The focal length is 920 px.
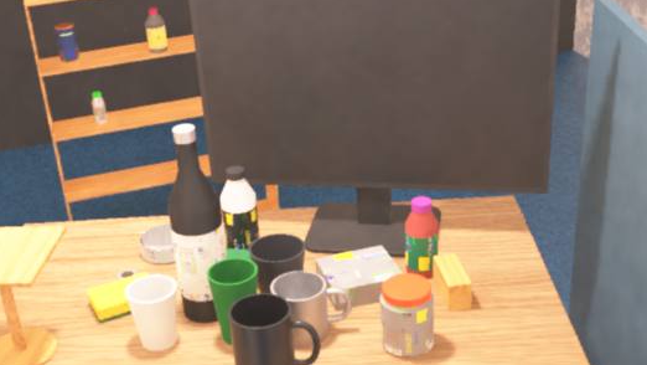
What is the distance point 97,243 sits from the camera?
1.602m

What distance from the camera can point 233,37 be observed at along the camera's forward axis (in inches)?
57.98

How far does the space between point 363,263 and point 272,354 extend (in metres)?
0.293

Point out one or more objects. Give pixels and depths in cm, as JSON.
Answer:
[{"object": "block", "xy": [453, 282], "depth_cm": 135.1}, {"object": "can", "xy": [158, 245], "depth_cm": 151.5}, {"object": "bottle", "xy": [239, 210], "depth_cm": 147.5}, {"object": "jar", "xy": [407, 314], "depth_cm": 122.9}]

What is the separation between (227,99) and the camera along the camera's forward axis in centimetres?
152.4

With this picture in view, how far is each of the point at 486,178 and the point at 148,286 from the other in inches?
22.43

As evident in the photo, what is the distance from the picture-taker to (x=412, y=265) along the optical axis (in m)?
1.438

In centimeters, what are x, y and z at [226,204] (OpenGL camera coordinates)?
(-15.7, -3.5, -147.7)

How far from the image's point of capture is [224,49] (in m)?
1.484

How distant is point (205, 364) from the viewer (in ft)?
4.179

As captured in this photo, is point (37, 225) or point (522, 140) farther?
point (37, 225)

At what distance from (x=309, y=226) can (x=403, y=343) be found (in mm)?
414

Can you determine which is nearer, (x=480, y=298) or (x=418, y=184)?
(x=480, y=298)

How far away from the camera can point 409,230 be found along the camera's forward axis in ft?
4.640

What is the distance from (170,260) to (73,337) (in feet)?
0.760

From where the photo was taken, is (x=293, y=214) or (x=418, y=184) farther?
(x=293, y=214)

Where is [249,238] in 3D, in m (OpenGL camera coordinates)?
(-0.121, -0.093, -1.503)

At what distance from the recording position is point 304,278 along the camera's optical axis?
1.334 metres
